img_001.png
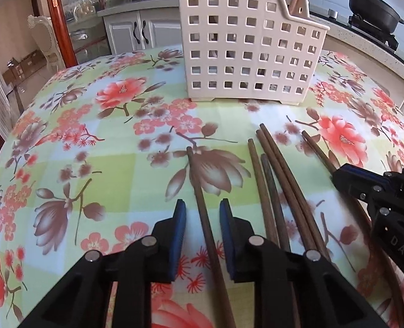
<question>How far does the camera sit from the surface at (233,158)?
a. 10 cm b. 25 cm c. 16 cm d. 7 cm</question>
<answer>c. 16 cm</answer>
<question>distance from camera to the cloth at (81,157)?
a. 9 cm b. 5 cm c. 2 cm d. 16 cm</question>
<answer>d. 16 cm</answer>
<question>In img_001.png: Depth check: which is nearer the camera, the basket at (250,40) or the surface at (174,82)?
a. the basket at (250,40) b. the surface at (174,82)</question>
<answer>a. the basket at (250,40)</answer>
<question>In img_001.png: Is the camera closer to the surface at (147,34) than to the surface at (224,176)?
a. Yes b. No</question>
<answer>b. No</answer>
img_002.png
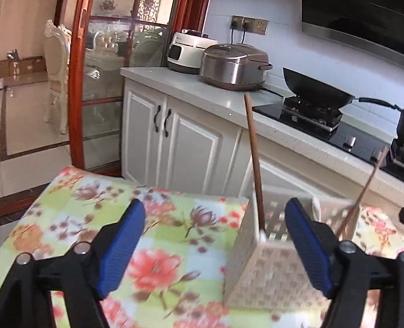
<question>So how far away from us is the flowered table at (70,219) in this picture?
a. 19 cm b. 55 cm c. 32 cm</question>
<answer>c. 32 cm</answer>
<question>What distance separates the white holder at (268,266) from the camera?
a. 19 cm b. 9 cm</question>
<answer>a. 19 cm</answer>
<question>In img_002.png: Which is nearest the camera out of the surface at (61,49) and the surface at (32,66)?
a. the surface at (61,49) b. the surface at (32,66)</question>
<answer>a. the surface at (61,49)</answer>
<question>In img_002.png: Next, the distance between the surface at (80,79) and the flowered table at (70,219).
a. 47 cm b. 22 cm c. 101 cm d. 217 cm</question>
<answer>c. 101 cm</answer>
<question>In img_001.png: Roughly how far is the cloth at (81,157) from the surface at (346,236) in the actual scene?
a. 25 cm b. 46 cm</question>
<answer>a. 25 cm</answer>
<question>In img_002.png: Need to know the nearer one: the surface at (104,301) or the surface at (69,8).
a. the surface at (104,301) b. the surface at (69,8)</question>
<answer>a. the surface at (104,301)</answer>
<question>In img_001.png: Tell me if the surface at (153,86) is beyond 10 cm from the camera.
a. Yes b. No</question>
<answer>a. Yes</answer>
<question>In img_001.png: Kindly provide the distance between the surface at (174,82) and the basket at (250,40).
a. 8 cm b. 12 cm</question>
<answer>b. 12 cm</answer>
